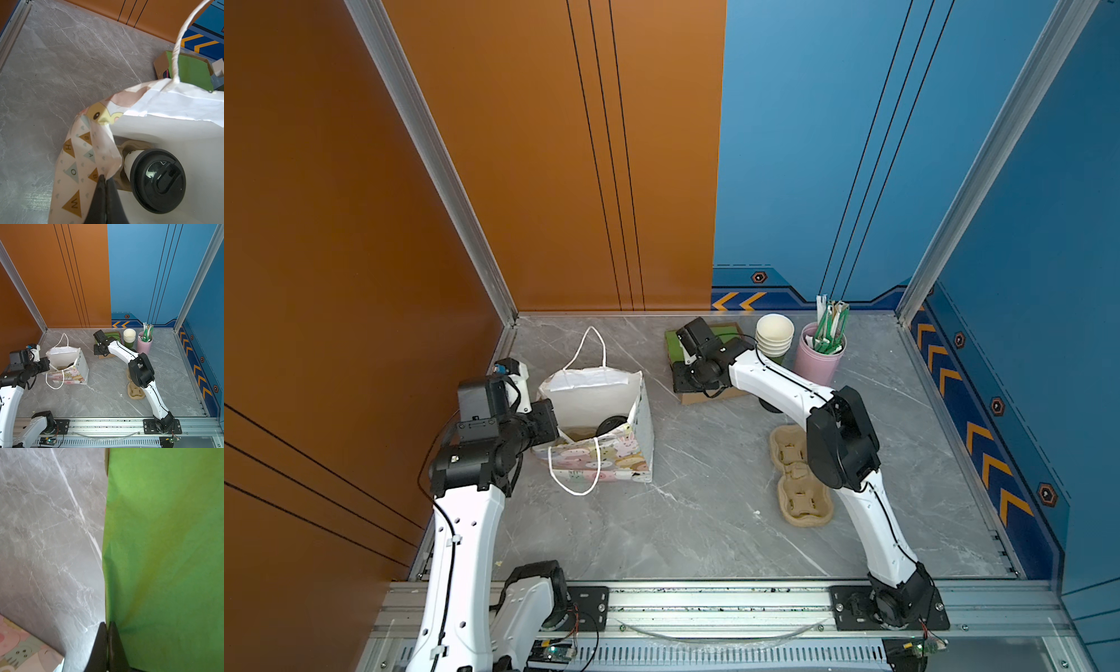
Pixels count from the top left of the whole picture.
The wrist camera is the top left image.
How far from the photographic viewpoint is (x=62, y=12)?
41.2cm

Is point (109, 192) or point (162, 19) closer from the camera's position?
point (109, 192)

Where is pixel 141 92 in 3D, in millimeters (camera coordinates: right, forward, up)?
(20, 87, 12)

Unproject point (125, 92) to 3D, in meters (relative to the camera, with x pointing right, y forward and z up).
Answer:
(0.009, 0.088, 0.013)

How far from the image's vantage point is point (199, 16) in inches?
18.72

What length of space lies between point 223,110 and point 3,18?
56.4 cm

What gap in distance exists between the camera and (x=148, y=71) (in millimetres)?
454

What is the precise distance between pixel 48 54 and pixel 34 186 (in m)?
0.314

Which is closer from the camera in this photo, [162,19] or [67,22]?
[67,22]

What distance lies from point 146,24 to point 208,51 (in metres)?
0.328

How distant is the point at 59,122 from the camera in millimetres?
307

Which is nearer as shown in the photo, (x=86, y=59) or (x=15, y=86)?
(x=15, y=86)

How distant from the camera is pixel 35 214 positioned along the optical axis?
9.58 inches

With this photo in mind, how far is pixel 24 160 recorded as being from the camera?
0.862ft

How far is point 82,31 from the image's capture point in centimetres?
41.5

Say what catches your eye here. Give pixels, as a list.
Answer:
- white paper cup (130, 160)
- pulp carrier (127, 144)
- black lid (158, 180)

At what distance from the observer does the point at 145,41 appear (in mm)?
498

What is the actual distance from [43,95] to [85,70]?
0.444 ft
